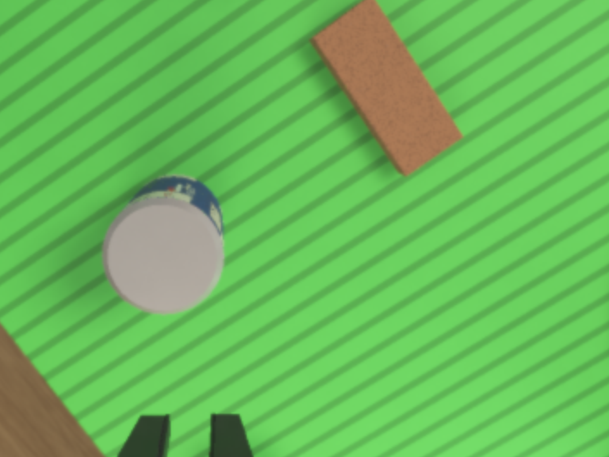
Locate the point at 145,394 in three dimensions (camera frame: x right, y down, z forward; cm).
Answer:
(-13.3, 13.8, 48.1)

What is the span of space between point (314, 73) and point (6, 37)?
9.09 inches

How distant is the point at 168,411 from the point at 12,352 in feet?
3.356

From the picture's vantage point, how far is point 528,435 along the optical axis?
53.6 centimetres

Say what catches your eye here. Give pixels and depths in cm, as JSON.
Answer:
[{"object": "box", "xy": [385, 87], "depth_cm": 43.2}, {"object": "can", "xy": [166, 245], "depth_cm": 34.5}]

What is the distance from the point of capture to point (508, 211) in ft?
1.602

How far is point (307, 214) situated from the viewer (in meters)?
0.466

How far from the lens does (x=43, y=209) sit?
0.436 meters

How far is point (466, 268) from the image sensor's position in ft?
1.622

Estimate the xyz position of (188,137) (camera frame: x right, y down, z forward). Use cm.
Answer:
(-8.9, -7.0, 44.0)

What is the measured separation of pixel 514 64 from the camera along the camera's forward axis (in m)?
0.463

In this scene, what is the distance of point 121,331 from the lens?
1.530 ft

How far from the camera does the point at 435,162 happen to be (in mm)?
471
